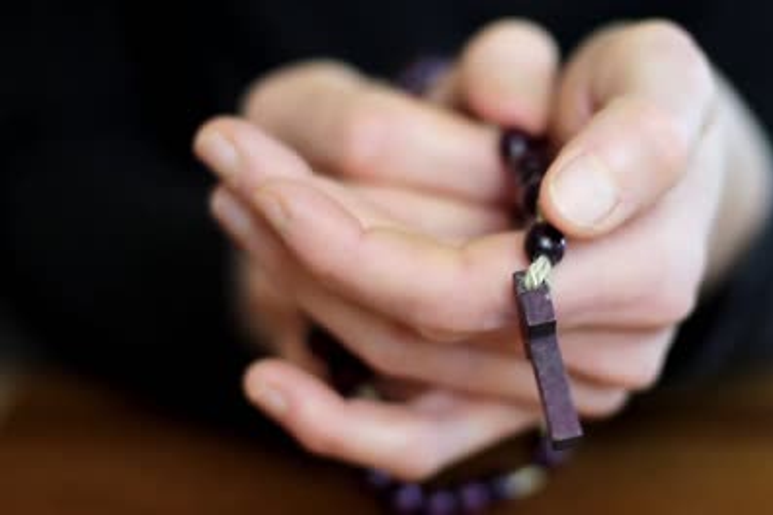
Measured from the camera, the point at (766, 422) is 17.3 in away.
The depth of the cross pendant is 11.8 in.
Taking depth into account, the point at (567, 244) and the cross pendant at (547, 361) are 1.3 in apart.
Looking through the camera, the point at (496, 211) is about 15.1 in away.
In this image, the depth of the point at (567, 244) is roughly 12.7 in.
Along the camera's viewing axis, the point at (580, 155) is 12.3 in out.
